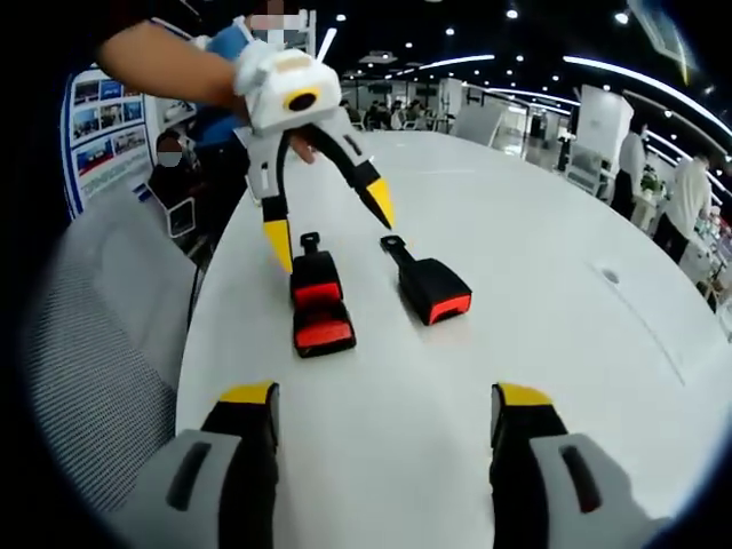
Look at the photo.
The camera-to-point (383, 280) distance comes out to 27 cm.
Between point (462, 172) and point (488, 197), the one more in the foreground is point (488, 197).
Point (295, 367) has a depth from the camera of 19 cm.
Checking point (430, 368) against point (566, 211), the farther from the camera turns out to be point (566, 211).
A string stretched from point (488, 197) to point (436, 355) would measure 42 cm.
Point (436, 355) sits 20 cm from the camera.
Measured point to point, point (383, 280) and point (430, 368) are 12 cm apart.
